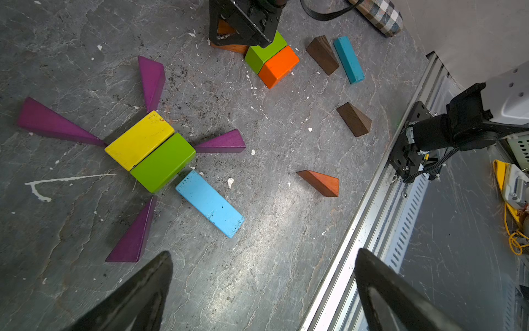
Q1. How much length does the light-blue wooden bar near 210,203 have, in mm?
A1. 86 mm.

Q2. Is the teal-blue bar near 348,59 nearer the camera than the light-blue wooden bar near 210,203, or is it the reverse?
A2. The light-blue wooden bar.

